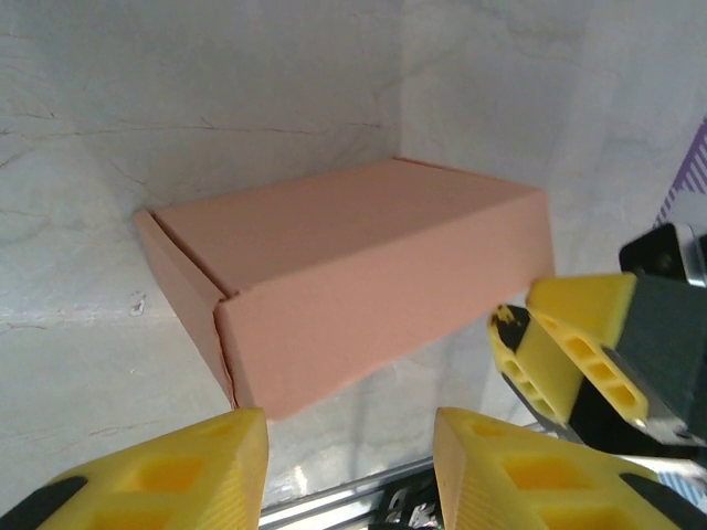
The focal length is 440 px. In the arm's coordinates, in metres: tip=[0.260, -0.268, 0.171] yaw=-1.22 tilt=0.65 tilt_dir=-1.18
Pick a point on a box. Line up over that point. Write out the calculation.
Box: pixel (307, 282)
Where the gripper would land: (266, 349)
Gap right in the image ≈ 0.017 m
Gap up in the image ≈ 0.015 m
Image right, in the arm's axes = (cos(yaw), sin(yaw)) = (cos(-1.22), sin(-1.22)) = (0.344, -0.939)
Image up, in the arm's axes = (-sin(yaw), cos(yaw)) = (0.939, 0.344)
Move = gap right × image right + gap up × image up = 0.017 × (0.344, -0.939) + 0.015 × (0.939, 0.344) = (0.020, -0.011) m
Target = tip + move = (0.260, -0.268) + (0.020, -0.011) = (0.280, -0.279) m
Distance to move = √(0.020² + (-0.011)²) = 0.023 m
Already lined up (within 0.02 m)? 0.023 ≥ 0.02, so no
